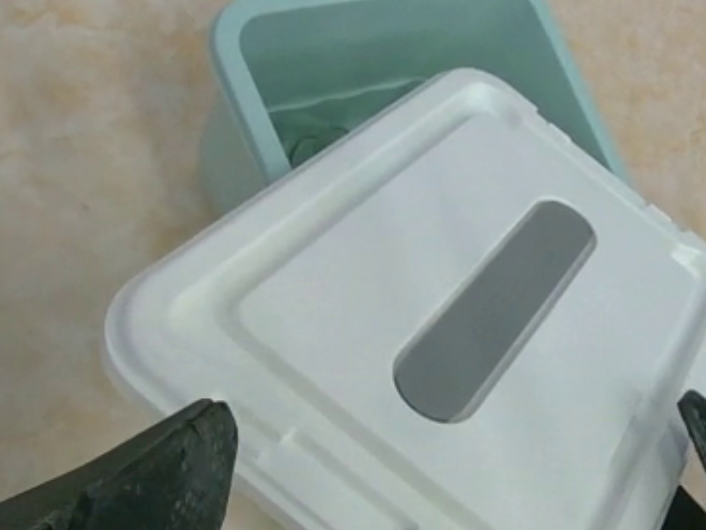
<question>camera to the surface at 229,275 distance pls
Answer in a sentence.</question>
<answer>That's 30.9 centimetres.</answer>
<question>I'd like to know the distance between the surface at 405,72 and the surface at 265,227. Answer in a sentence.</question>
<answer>That's roughly 26.4 centimetres.</answer>
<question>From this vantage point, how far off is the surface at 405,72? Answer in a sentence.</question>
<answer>The depth is 55.5 centimetres.</answer>
